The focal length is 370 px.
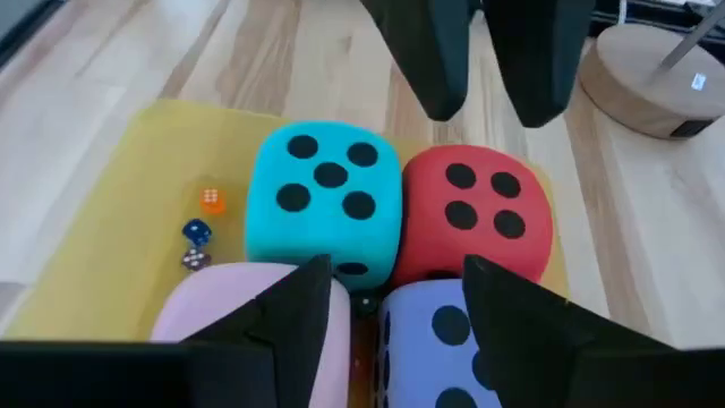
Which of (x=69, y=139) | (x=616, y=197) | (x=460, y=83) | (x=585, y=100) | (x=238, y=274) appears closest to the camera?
(x=460, y=83)

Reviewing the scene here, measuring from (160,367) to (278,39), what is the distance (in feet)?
1.258

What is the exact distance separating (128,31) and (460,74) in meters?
0.391

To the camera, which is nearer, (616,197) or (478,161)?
(478,161)

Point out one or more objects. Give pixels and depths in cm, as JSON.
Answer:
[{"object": "cyan die", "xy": [326, 202], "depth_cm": 18.3}]

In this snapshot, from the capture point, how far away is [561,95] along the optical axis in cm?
7.6

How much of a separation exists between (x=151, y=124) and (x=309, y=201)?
118 millimetres

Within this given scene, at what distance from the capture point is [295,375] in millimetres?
71

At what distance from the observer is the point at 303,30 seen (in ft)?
1.242

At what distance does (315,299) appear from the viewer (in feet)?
0.276

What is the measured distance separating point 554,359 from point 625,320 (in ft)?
0.836

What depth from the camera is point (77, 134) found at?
28.0 centimetres

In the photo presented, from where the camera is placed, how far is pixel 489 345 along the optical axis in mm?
88

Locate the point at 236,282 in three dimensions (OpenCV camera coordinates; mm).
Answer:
(-54, 33, 157)

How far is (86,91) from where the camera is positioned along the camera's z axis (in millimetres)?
302

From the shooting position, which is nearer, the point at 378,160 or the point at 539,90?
the point at 539,90

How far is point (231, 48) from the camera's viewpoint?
0.351 m

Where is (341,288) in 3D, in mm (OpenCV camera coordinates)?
(-10, 39, 172)
